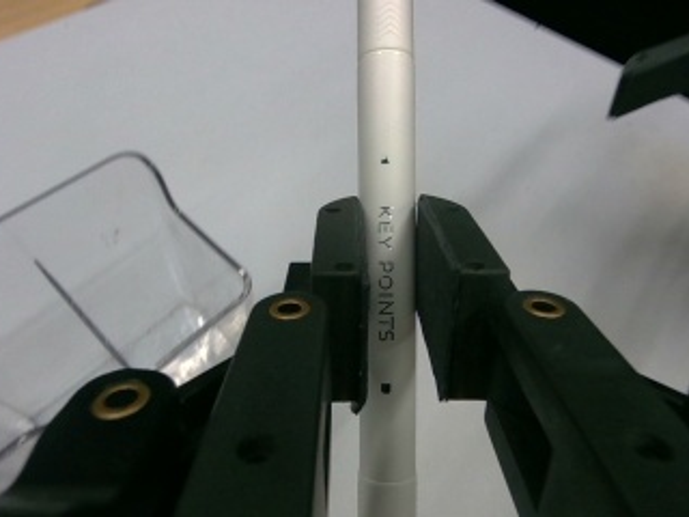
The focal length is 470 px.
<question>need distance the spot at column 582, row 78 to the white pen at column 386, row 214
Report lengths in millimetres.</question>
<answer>347</answer>
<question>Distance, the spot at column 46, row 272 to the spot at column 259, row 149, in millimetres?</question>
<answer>167</answer>
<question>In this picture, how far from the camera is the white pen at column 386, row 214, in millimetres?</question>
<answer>97</answer>
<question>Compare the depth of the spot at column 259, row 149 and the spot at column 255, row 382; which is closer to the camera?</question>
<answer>spot at column 255, row 382</answer>
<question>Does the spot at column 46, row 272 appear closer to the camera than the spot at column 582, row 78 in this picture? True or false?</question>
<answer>True.</answer>
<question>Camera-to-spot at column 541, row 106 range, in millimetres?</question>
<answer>342</answer>
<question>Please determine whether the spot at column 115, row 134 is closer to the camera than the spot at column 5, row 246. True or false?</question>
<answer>False.</answer>
